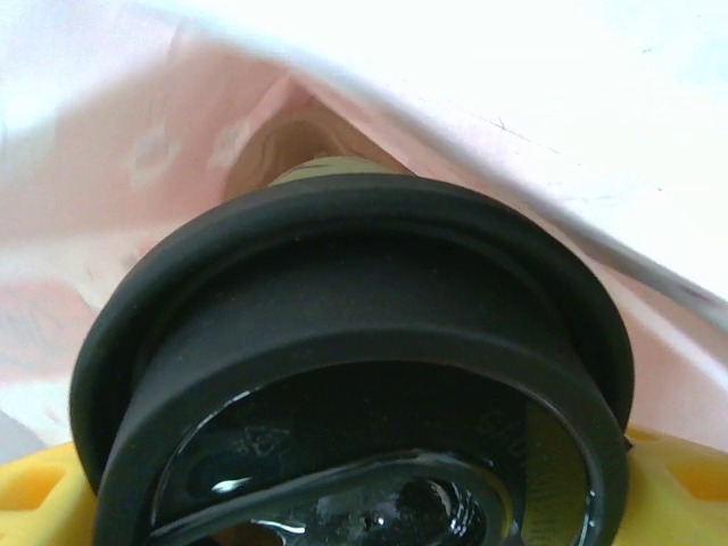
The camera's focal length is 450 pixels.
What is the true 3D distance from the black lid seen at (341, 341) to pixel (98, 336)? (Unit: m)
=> Straight line: 0.035 m.
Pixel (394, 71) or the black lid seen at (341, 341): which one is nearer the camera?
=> The black lid seen at (341, 341).
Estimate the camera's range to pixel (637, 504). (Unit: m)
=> Roughly 0.060 m.
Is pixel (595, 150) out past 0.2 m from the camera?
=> Yep
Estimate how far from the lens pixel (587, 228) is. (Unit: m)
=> The camera is 0.273 m from pixel (587, 228).
